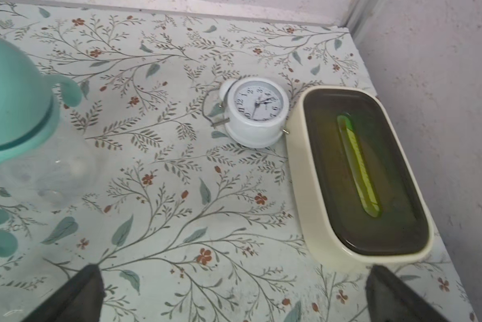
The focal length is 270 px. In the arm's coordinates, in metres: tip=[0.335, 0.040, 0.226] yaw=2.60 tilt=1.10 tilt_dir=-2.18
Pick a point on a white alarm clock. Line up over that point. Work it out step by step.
White alarm clock: at (256, 104)
Going straight down, the gripper lands at: (210, 320)
Error right in the picture ≈ 0.046 m
Error up in the picture ≈ 0.224 m
Picture right, in the arm's axes = (cos(yaw), sin(yaw)) = (cos(2.60), sin(2.60)) = (-0.857, 0.516)
Picture up, in the arm's axes = (-sin(yaw), cos(yaw)) = (-0.516, -0.857)
Move = error right · picture right + error up · picture up = 0.046 · (-0.857, 0.516) + 0.224 · (-0.516, -0.857) = (-0.155, -0.168) m
Target = tip + move = (0.335, 0.040) + (-0.155, -0.168) = (0.180, -0.128) m
Distance to move = √((-0.155)² + (-0.168)²) = 0.229 m
Lined up to begin with (within 0.02 m)? 0.229 ≥ 0.02, so no
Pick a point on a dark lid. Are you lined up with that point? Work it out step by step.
Dark lid: at (391, 232)
Going straight down, the gripper lands at: (210, 320)
Error right in the picture ≈ 0.169 m
Error up in the picture ≈ 0.066 m
Picture right, in the arm's axes = (cos(yaw), sin(yaw)) = (cos(2.60), sin(2.60)) = (-0.857, 0.516)
Picture up, in the arm's axes = (-sin(yaw), cos(yaw)) = (-0.516, -0.857)
Move = error right · picture right + error up · picture up = 0.169 · (-0.857, 0.516) + 0.066 · (-0.516, -0.857) = (-0.179, 0.031) m
Target = tip + move = (0.335, 0.040) + (-0.179, 0.031) = (0.156, 0.071) m
Distance to move = √((-0.179)² + 0.031²) = 0.182 m
Lined up (within 0.02 m)? 0.182 ≥ 0.02, so no
